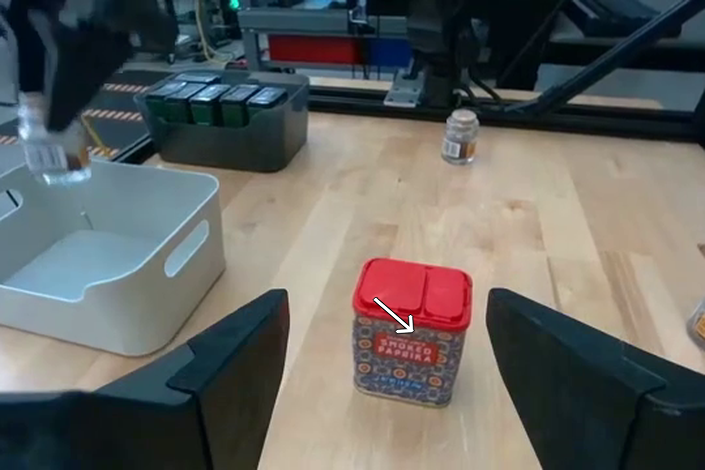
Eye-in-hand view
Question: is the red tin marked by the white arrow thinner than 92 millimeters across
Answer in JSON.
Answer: {"result": true}

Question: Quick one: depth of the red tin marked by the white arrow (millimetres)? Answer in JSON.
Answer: {"result_mm": 234}

